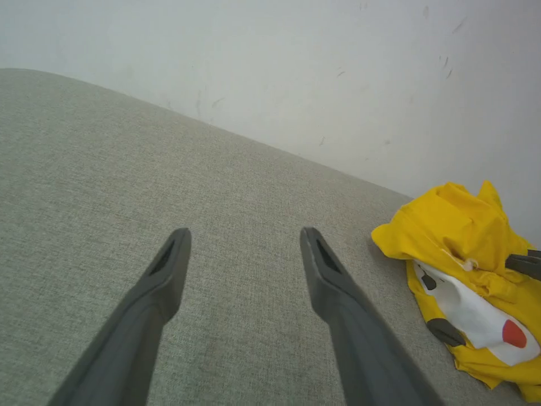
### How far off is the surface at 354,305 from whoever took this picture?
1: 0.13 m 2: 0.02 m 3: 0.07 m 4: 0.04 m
3

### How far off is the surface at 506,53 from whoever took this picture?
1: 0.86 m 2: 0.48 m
2

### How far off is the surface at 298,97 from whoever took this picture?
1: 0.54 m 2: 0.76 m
1

